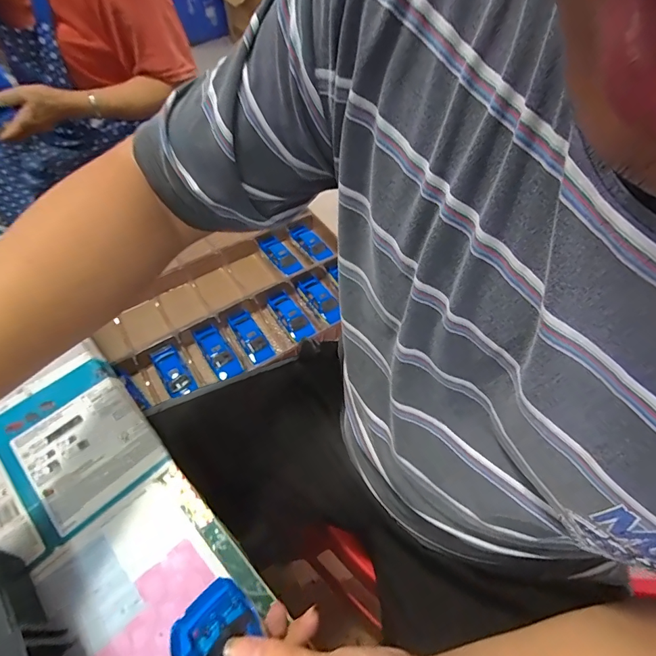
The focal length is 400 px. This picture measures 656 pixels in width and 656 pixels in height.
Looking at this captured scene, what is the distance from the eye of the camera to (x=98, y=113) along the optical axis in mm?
792

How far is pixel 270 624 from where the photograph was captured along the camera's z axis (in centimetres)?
25.8

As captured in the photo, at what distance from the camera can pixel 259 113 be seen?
0.257 metres

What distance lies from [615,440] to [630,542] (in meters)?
0.069

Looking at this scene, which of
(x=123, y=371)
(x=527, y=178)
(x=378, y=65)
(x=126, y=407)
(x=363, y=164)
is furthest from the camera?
(x=123, y=371)

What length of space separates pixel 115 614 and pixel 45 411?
19.6 centimetres

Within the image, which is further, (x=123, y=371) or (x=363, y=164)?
(x=123, y=371)

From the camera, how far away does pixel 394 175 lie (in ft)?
0.771

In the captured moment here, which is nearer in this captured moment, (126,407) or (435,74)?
(435,74)

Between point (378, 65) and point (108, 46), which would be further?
point (108, 46)

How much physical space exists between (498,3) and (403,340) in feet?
0.603

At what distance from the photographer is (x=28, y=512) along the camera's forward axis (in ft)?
1.108

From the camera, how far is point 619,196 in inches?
6.37

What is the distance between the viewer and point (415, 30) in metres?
0.204

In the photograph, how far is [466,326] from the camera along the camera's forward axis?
244 mm

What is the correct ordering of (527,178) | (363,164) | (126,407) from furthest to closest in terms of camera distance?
(126,407), (363,164), (527,178)

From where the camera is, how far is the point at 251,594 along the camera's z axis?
1.003 feet

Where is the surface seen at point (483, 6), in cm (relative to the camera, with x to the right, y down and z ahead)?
(7.3, -15.2, 19.1)

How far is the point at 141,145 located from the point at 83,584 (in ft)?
1.098

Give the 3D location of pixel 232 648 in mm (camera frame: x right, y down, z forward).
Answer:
(-49, 166, 209)

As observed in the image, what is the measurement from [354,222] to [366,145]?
52 millimetres

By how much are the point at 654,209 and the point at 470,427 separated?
7.45 inches

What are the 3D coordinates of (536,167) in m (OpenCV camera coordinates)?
(0.096, -0.074, 0.185)
